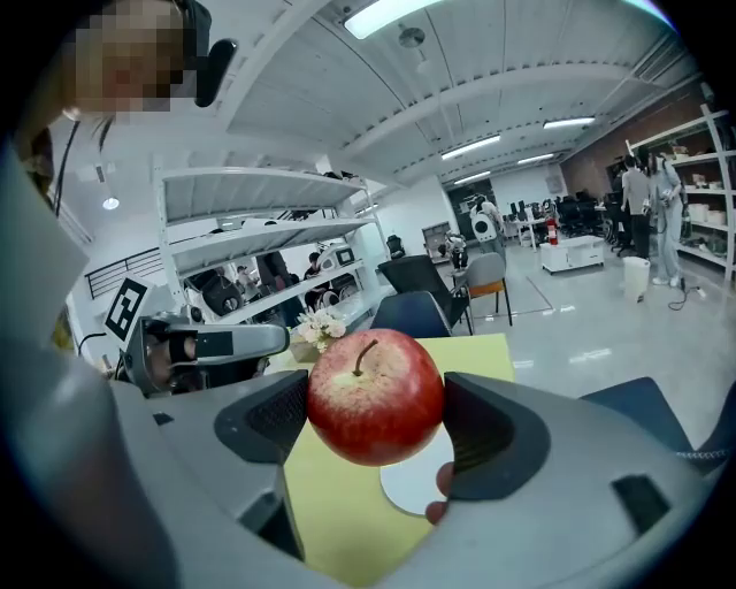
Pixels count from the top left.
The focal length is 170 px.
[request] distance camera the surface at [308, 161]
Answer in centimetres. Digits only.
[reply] 213.6
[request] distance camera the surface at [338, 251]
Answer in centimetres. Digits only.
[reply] 166.9
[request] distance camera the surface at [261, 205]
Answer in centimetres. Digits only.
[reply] 142.0
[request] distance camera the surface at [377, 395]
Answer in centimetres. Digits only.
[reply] 6.6
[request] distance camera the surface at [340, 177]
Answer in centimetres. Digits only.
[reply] 202.1
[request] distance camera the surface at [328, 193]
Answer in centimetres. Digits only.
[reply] 180.4
